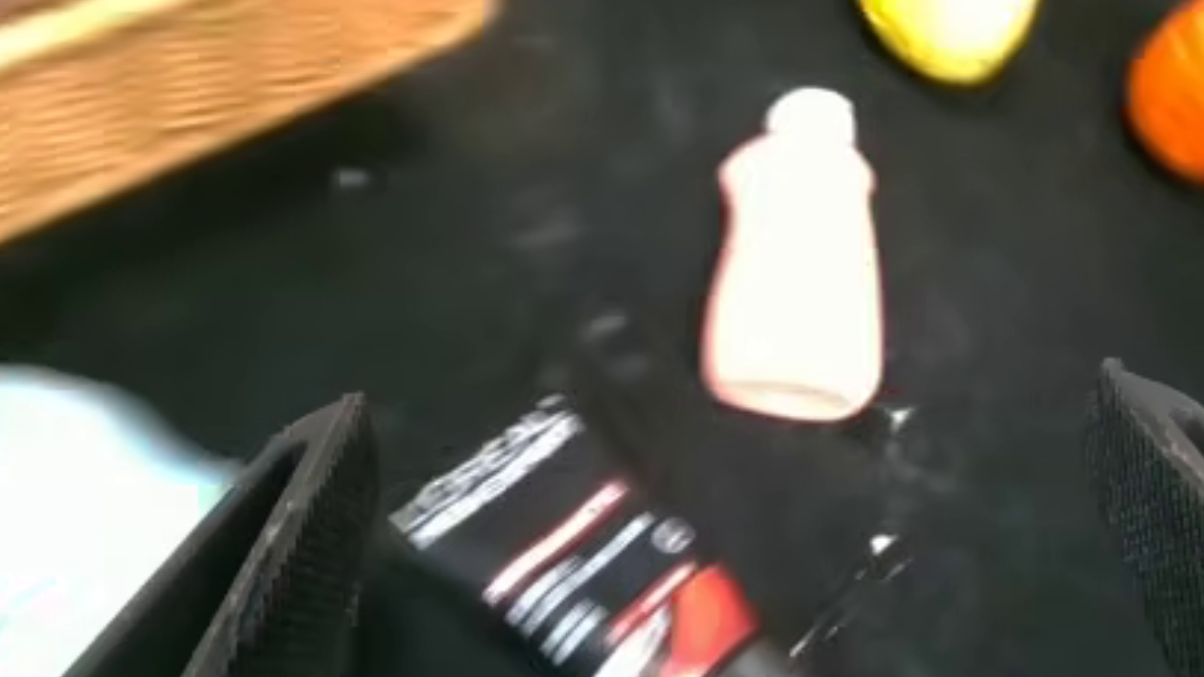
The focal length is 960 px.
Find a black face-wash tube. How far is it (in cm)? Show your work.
Location: (536, 527)
Endpoints: (557, 673), (697, 537)
Size in pixels = √((697 − 557)² + (673 − 537)²) = 195 px
Real size ≈ 5.0 cm
Distance from the camera = focal length × real size ÷ size in pixels = 960 × 5.0 ÷ 195 = 24.6 cm
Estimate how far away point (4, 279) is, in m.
0.25
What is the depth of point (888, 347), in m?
0.33
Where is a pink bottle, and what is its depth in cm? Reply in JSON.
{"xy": [794, 320], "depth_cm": 28.8}
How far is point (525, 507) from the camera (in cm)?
25.6
